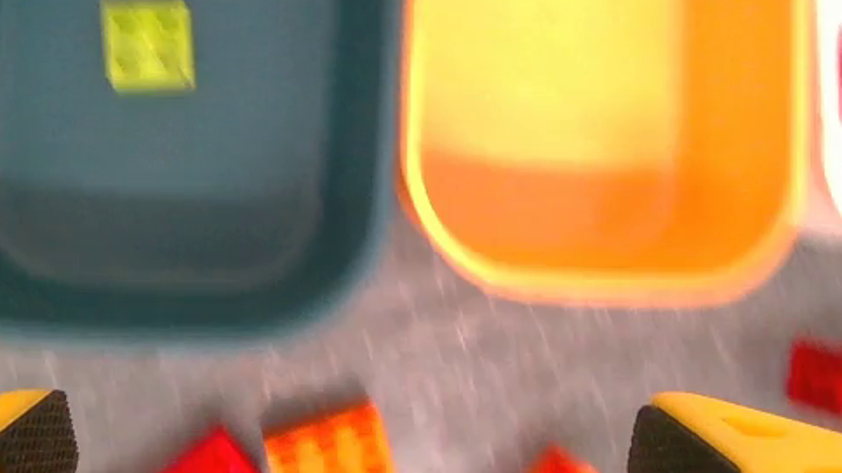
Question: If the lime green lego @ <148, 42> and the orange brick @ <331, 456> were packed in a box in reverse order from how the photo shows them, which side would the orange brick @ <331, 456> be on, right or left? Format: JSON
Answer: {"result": "left"}

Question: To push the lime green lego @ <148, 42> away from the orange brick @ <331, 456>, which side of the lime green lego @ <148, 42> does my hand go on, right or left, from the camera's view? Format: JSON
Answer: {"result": "right"}

